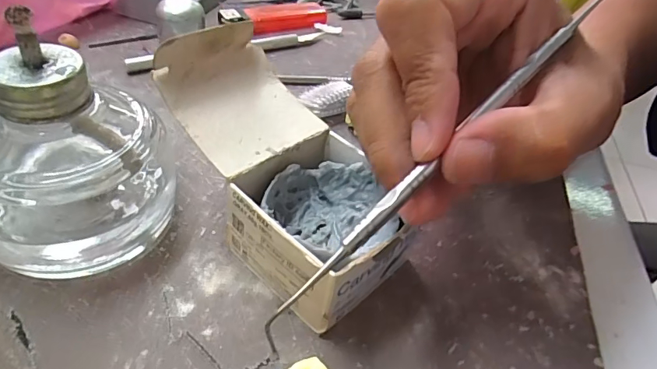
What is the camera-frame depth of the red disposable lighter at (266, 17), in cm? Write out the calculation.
Edges: (219, 22), (326, 11)
Physical size across the view ~ 7.7 cm
Apparent size = sqrt((326 - 219)**2 + (22 - 11)**2) = 108 px
Focal length ~ 460 px
Distance = focal length * physical size / apparent size = 460 * 7.7 / 108 = 32.8 cm
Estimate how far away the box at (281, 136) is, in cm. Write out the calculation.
Edges: (159, 45), (372, 292)
Physical size across the view ~ 12.4 cm
Apparent size = sqrt((372 - 159)**2 + (292 - 45)**2) = 326 px
Distance = focal length * physical size / apparent size = 460 * 12.4 / 326 = 17.5 cm
